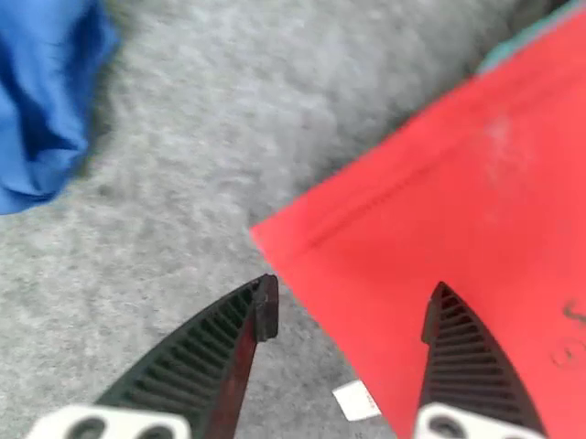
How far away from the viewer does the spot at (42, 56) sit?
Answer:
It's about 14.4 centimeters away.
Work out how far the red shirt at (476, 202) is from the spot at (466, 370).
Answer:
The distance is about 6.4 centimeters.
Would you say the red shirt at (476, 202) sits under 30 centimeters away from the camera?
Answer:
Yes.
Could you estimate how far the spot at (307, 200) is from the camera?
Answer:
Close to 14.6 centimeters.
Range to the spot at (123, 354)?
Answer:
Estimated at 19.7 centimeters.
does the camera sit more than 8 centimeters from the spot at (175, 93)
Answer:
Yes.
